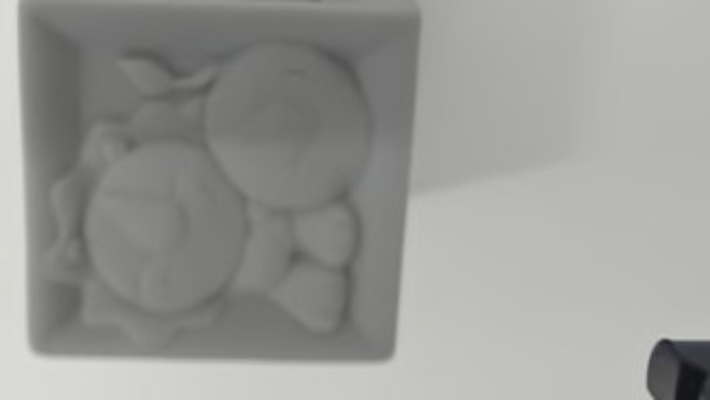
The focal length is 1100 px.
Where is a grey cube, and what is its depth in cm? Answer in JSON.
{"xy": [222, 79], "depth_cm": 15.0}
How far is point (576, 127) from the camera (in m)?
0.205
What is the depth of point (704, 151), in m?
0.206
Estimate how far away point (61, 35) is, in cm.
14.6
